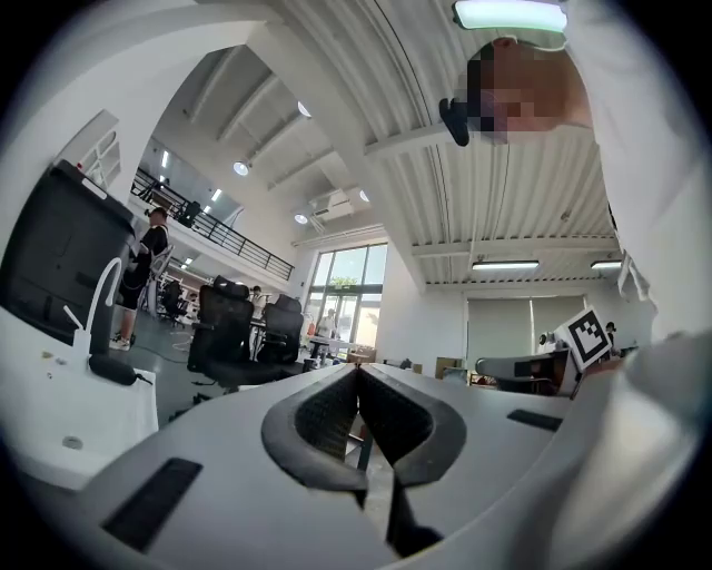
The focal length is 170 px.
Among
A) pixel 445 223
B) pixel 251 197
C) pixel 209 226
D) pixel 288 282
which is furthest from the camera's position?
pixel 288 282

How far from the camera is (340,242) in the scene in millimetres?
6627

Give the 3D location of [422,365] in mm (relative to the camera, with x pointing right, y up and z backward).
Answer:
(1714, -2099, -3848)

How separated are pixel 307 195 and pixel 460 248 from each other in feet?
19.511

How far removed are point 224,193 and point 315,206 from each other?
3.307 metres

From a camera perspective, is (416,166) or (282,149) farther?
(282,149)

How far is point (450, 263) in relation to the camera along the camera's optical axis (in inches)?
129.49

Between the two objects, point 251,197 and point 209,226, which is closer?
point 209,226

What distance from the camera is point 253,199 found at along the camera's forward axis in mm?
5464

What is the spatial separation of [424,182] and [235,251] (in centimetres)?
618.2

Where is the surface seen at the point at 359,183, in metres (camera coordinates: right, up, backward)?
(0.056, 1.066, -1.635)

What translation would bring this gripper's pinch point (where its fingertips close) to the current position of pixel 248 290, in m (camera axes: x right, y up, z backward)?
(-1.046, -0.014, -1.380)

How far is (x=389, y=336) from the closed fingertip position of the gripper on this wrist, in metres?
4.719

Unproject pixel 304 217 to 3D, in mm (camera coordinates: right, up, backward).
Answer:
(-1902, 2481, -5983)

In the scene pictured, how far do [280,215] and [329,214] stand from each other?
234.8 cm

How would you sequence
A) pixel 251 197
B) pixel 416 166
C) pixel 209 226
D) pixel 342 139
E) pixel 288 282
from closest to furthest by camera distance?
pixel 342 139 < pixel 416 166 < pixel 209 226 < pixel 251 197 < pixel 288 282

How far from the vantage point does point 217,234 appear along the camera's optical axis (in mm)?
4675

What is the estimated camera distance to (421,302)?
4.473 metres

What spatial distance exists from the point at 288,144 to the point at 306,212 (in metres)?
2.605

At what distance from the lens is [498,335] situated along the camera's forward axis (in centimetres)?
331.4

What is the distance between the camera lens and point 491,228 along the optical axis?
81.57 inches

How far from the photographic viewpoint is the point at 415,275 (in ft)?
11.649

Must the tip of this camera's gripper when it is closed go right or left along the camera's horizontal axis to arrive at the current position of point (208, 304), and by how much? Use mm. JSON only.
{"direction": "left", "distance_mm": 1173}

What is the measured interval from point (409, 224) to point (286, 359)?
2.498 m

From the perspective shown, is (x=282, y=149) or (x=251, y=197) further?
(x=251, y=197)

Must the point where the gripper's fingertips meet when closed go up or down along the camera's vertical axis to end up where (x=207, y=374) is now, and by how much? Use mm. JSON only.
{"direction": "down", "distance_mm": 417}

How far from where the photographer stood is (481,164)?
126.7 cm
